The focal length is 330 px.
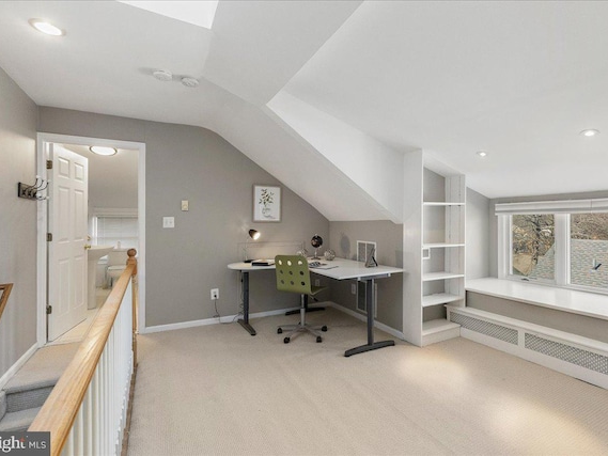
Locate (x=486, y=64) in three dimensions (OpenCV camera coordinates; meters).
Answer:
(1.02, -0.91, 1.78)

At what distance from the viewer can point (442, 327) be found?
3261mm

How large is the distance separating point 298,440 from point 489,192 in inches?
130

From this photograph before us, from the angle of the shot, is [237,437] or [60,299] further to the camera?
[60,299]

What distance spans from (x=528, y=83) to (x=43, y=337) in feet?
14.1

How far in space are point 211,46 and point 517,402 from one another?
296 cm

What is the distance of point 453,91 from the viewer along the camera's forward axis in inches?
81.9

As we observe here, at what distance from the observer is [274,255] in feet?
13.8

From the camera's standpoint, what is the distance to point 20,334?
272 centimetres

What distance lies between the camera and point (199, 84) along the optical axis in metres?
2.64

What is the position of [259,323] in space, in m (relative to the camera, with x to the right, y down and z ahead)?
(-0.52, 1.11, 3.86)

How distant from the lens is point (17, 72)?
2434 mm

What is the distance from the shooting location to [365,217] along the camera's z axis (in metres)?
3.76

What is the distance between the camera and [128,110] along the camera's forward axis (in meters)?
3.26

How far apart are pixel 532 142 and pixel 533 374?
1792 millimetres

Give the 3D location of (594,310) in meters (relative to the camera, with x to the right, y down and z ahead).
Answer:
(2.29, 0.65, 2.48)

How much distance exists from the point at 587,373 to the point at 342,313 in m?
2.48

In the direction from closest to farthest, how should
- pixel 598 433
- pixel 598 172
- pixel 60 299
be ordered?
pixel 598 433 < pixel 598 172 < pixel 60 299

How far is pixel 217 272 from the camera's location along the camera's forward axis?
390 cm

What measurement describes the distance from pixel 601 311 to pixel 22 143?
15.7 feet

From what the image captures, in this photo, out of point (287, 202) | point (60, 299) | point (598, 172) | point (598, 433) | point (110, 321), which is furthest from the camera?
point (287, 202)

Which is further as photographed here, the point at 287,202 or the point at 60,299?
the point at 287,202

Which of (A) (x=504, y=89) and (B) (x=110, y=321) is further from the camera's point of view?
(A) (x=504, y=89)
